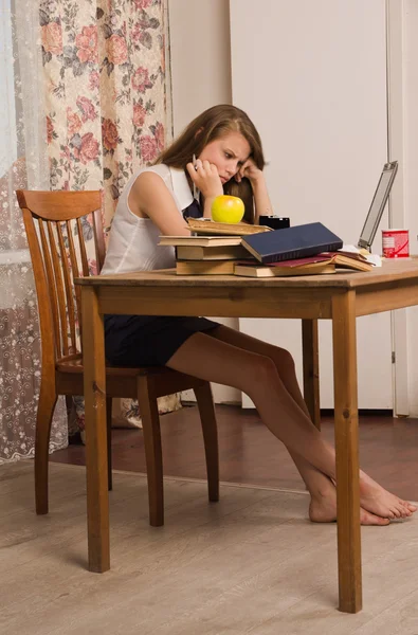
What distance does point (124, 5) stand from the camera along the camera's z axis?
3.86 m

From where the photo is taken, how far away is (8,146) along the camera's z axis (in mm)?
3287

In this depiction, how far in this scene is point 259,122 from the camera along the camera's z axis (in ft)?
13.2

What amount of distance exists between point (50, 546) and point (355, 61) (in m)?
2.36

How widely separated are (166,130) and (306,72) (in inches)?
29.6

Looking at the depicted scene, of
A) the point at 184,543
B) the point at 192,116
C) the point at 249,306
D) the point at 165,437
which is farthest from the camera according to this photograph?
the point at 192,116

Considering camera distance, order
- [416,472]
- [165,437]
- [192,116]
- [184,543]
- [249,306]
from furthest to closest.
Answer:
[192,116] > [165,437] > [416,472] > [184,543] > [249,306]

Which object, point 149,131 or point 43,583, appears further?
point 149,131

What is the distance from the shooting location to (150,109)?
161 inches

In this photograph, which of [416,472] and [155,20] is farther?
[155,20]

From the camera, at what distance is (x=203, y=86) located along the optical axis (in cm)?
430

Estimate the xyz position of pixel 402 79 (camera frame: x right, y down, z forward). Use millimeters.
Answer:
(760, -932, 3809)

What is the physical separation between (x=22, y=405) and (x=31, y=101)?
3.45 feet

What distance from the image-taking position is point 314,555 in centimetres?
219

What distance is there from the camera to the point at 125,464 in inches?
127

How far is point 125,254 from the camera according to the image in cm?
258

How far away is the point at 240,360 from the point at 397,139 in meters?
1.84

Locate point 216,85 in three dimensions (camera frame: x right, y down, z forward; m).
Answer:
(0.03, -1.02, 4.27)

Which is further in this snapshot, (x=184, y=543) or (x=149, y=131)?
(x=149, y=131)

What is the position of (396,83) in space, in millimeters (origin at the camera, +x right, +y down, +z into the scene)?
(734, -918, 3801)

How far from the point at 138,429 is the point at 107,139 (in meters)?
1.16

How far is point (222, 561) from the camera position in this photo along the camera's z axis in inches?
85.7

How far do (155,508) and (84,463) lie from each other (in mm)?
851
